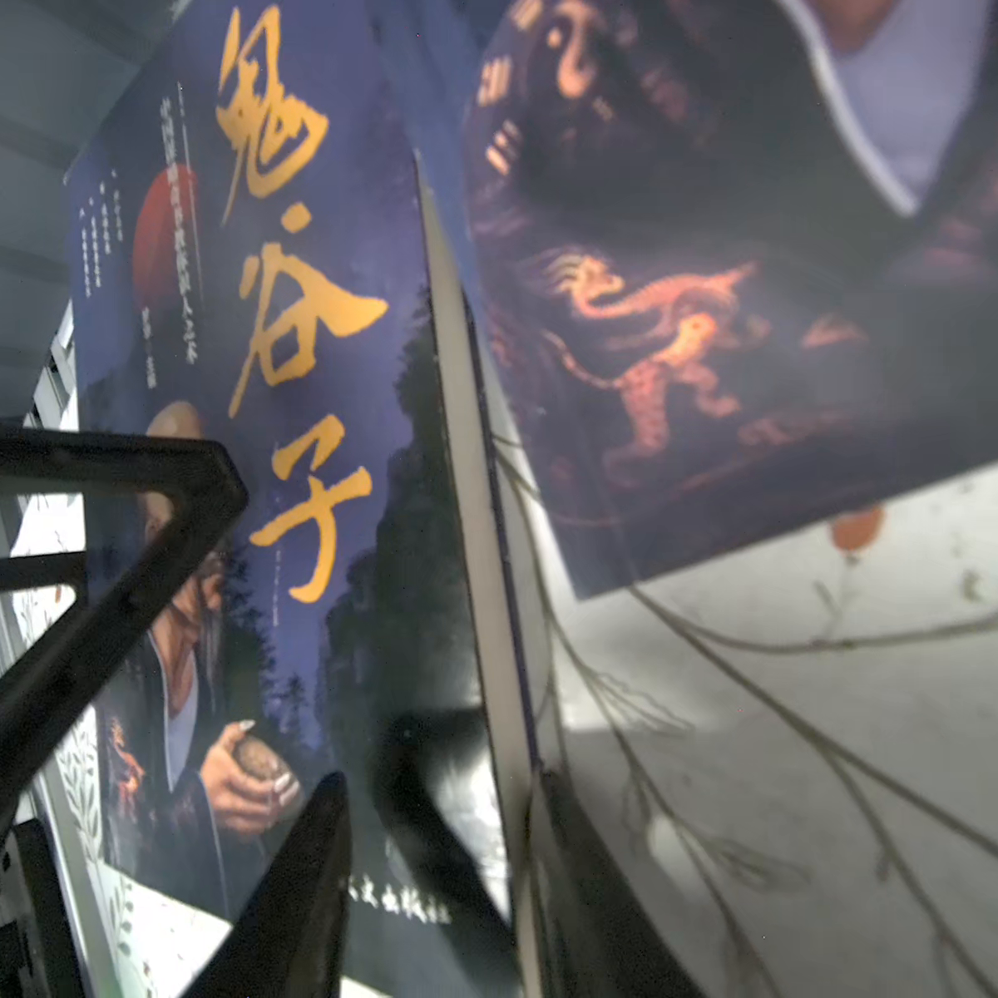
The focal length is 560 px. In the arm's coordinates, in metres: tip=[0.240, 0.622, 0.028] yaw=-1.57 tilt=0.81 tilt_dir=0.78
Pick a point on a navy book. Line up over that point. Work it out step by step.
Navy book: pixel (295, 387)
Where the gripper would land: (451, 810)
Error right in the image ≈ -0.030 m
Error up in the image ≈ 0.069 m
Image right, in the arm's axes = (cos(yaw), sin(yaw)) = (cos(-1.57), sin(-1.57)) = (0.001, -1.000)
Image up, in the arm's axes = (-sin(yaw), cos(yaw)) = (1.000, 0.001)
Move = error right × image right + error up × image up = -0.030 × (0.001, -1.000) + 0.069 × (1.000, 0.001) = (0.069, 0.030) m
Target = tip + move = (0.240, 0.622) + (0.069, 0.030) = (0.309, 0.652) m
Length of the move = √(0.069² + 0.030²) = 0.075 m
Lined up to begin with (within 0.02 m)? 0.075 ≥ 0.02, so no
